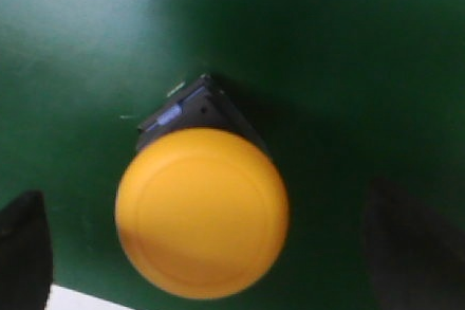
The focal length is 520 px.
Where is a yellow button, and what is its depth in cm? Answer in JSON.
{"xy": [203, 212], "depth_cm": 11.2}
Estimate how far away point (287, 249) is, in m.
0.20
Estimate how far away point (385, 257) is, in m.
0.10
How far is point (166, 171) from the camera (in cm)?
11.2
